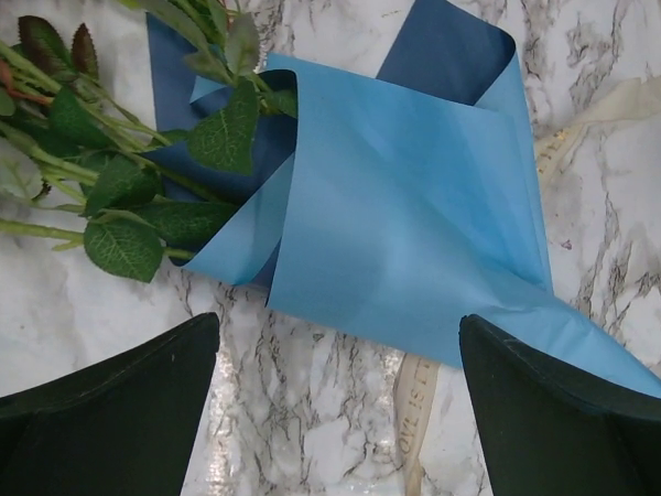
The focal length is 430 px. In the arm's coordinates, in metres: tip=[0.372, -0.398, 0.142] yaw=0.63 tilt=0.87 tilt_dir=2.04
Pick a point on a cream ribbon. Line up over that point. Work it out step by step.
Cream ribbon: at (635, 99)
Going straight down, the gripper lands at: (319, 308)
Offset right in the picture: about 0.215 m
Offset up in the picture: about 0.129 m
Picture right, in the arm's axes = (cos(yaw), sin(yaw)) = (cos(0.63), sin(0.63)) = (0.808, 0.589)
Picture up, in the arm's axes = (-sin(yaw), cos(yaw)) = (-0.589, 0.808)
Move = offset right * picture right + offset up * picture up = 0.215 * (0.808, 0.589) + 0.129 * (-0.589, 0.808) = (0.098, 0.231) m
New position = tip + move = (0.372, -0.398) + (0.098, 0.231) = (0.470, -0.167) m
Length of the move = sqrt(0.098^2 + 0.231^2) = 0.251 m
Lined up before the move (within 0.02 m)? 0.251 >= 0.02, so no
